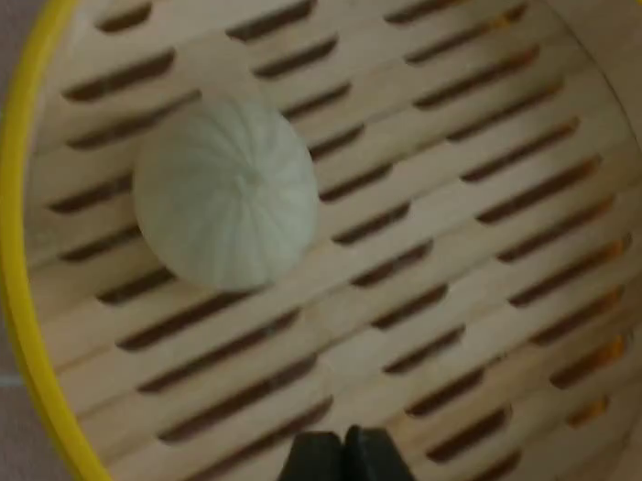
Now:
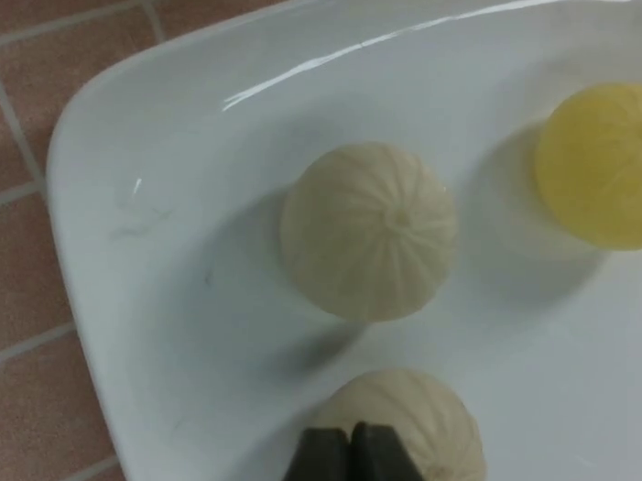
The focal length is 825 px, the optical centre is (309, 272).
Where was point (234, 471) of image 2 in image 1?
out of view
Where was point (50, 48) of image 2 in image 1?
out of view
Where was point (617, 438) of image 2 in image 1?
out of view
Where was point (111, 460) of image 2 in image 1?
out of view
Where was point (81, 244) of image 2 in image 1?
out of view
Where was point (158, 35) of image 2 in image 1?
out of view
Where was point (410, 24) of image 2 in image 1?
out of view
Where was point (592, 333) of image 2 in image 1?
out of view
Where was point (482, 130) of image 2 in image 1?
out of view
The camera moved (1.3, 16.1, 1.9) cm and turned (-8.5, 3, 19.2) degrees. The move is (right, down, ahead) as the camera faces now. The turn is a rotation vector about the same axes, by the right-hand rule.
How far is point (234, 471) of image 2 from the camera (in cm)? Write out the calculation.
Same point in image 1: out of view, so can't triangulate
Estimated depth ≈ 23.7 cm
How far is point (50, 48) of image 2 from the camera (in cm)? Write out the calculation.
Same point in image 1: out of view, so can't triangulate
Estimated depth ≈ 23.8 cm
